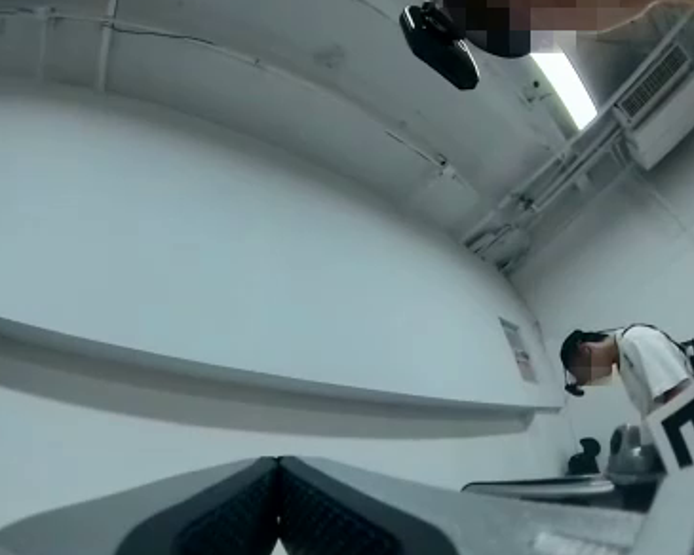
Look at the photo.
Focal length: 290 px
How far from the point at (x=206, y=238) is the point at (x=124, y=196)? Report lengths in meters.
=> 0.367
Assess if the point at (x=499, y=267) is at a larger distance from the camera than the point at (x=206, y=238). (Y/N)
=> Y.
What's the camera's distance to the point at (x=341, y=160)? Report lengths in meters.
=> 2.008
What distance separates the point at (x=134, y=312) from the camera? Report lengths in meters.
=> 0.644
I need to know which is nearer the camera, the point at (x=251, y=348) or the point at (x=164, y=312).
=> point at (x=164, y=312)
Can you tell how far the point at (x=124, y=196) is from the camera? Report lengths in meters.
=> 0.853
